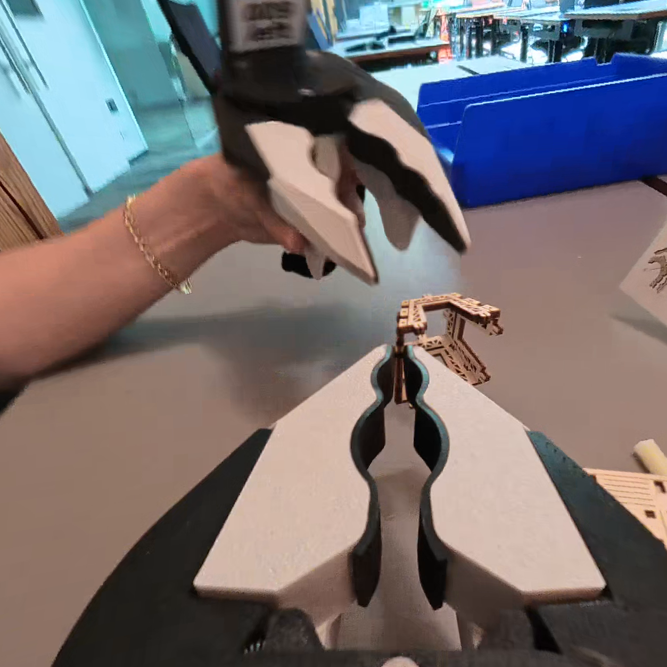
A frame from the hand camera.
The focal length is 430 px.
<question>Distance, the spot at pixel x=377, y=643 to the spot at pixel x=550, y=256 in millimetres?</question>
<answer>about 337 mm</answer>
<question>Estimate how far the spot at pixel x=112, y=406 lies from the spot at pixel x=536, y=229 in the physical scene. Use millimetres.</question>
<answer>about 397 mm</answer>
<question>Camera distance of the spot at pixel x=377, y=643 in millimetres?</question>
<answer>about 147 mm</answer>
<question>I want to know how far the spot at pixel x=44, y=336 is from the spot at pixel x=247, y=447. Use millimetres.</question>
<answer>about 308 mm</answer>
